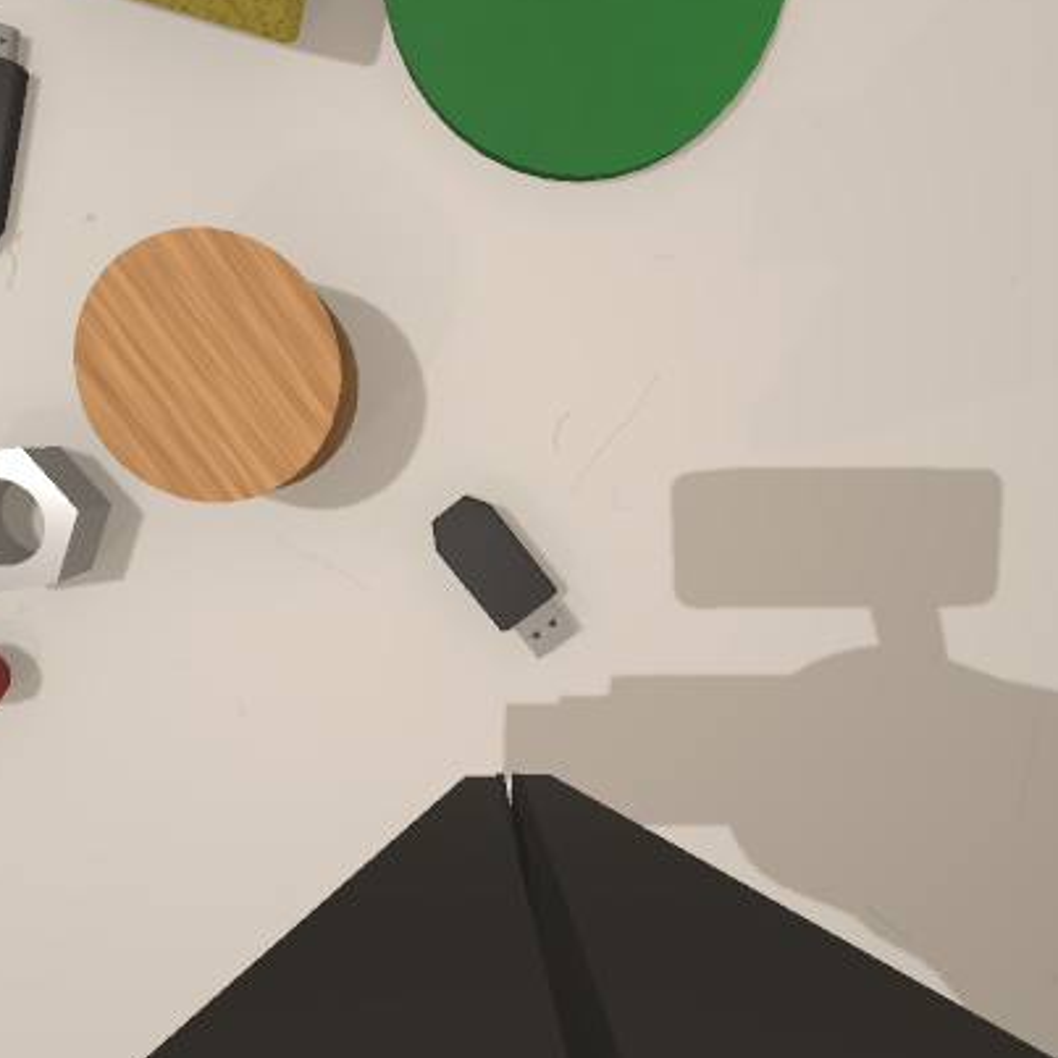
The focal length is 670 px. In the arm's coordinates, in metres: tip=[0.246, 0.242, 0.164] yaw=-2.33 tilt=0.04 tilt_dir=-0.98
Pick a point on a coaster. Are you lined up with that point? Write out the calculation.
Coaster: at (581, 43)
Spot straight below the gripper: (475, 640)
Error right in the picture ≈ 0.023 m
Error up in the picture ≈ 0.139 m
Picture right, in the arm's axes = (cos(yaw), sin(yaw)) = (cos(-2.33), sin(-2.33)) = (-0.688, -0.725)
Picture up, in the arm's axes = (-sin(yaw), cos(yaw)) = (0.725, -0.688)
Move = error right * picture right + error up * picture up = 0.023 * (-0.688, -0.725) + 0.139 * (0.725, -0.688) = (0.085, -0.112) m
Target = tip + move = (0.246, 0.242) + (0.085, -0.112) = (0.331, 0.130) m
Length of the move = sqrt(0.085^2 + (-0.112)^2) = 0.141 m
Lined up (within 0.02 m)? 0.141 >= 0.02, so no
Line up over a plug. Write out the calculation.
Plug: at (500, 573)
Spot straight below the gripper: (475, 640)
Error right in the picture ≈ 0.005 m
Error up in the picture ≈ 0.020 m
Picture right, in the arm's axes = (cos(yaw), sin(yaw)) = (cos(-2.33), sin(-2.33)) = (-0.688, -0.725)
Picture up, in the arm's axes = (-sin(yaw), cos(yaw)) = (0.725, -0.688)
Move = error right * picture right + error up * picture up = 0.005 * (-0.688, -0.725) + 0.020 * (0.725, -0.688) = (0.011, -0.017) m
Target = tip + move = (0.246, 0.242) + (0.011, -0.017) = (0.257, 0.225) m
Length of the move = sqrt(0.011^2 + (-0.017)^2) = 0.02025 m
Already lined up (within 0.02 m)? 0.02025 >= 0.02, so no
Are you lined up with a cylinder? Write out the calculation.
Cylinder: at (213, 366)
Spot straight below the gripper: (475, 640)
Error right in the picture ≈ -0.055 m
Error up in the picture ≈ 0.068 m
Picture right, in the arm's axes = (cos(yaw), sin(yaw)) = (cos(-2.33), sin(-2.33)) = (-0.688, -0.725)
Picture up, in the arm's axes = (-sin(yaw), cos(yaw)) = (0.725, -0.688)
Move = error right * picture right + error up * picture up = -0.055 * (-0.688, -0.725) + 0.068 * (0.725, -0.688) = (0.087, -0.007) m
Target = tip + move = (0.246, 0.242) + (0.087, -0.007) = (0.333, 0.235) m
Length of the move = sqrt(0.087^2 + (-0.007)^2) = 0.087 m
Lined up (within 0.02 m)? 0.087 >= 0.02, so no
